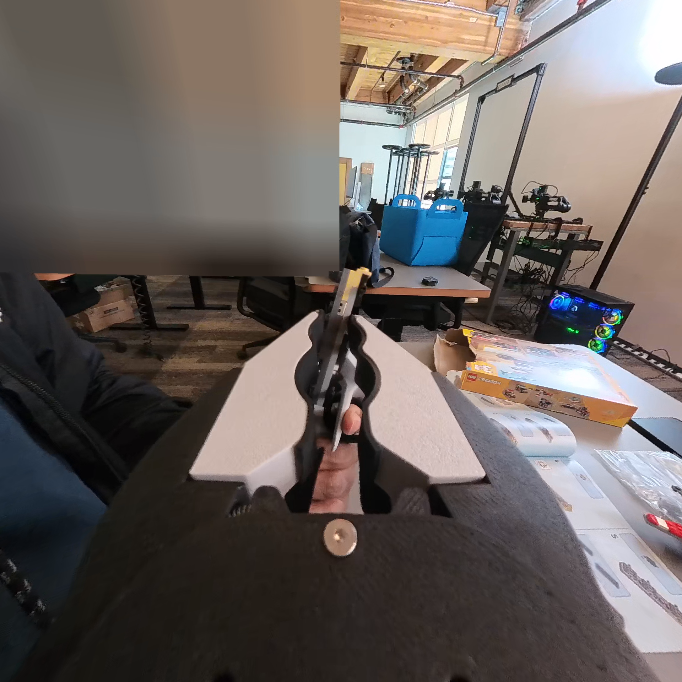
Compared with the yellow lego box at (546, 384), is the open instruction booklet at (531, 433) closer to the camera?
yes

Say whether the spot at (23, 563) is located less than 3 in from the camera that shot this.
no

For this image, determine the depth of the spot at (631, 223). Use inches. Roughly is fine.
99 in.

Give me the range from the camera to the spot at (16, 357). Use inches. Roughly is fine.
The camera is 9 in from the spot at (16, 357).

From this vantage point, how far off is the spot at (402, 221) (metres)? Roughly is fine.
The spot at (402, 221) sits about 1.48 m away.

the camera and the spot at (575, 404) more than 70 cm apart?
no

